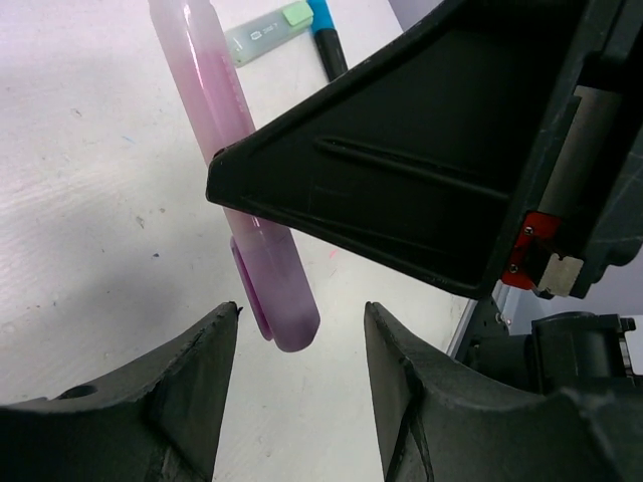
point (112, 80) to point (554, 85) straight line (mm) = 233
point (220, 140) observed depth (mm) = 113
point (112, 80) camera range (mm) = 223
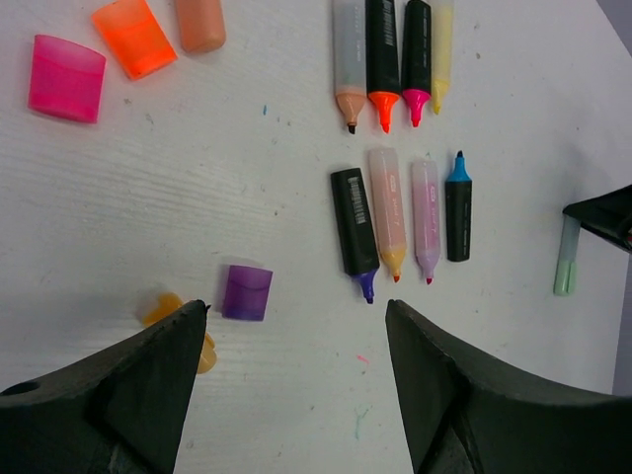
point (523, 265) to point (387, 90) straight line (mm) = 286
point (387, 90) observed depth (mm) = 275
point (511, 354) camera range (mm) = 437
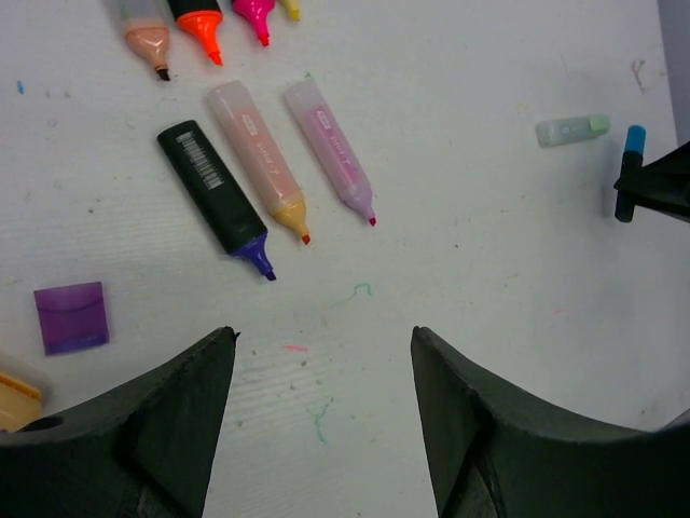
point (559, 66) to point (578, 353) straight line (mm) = 301
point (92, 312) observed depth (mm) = 194
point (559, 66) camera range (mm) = 442
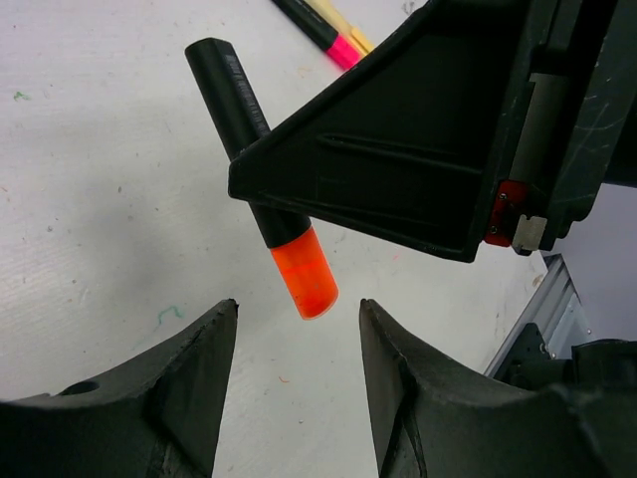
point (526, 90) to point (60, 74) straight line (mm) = 255
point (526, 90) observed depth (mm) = 92
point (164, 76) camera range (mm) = 272
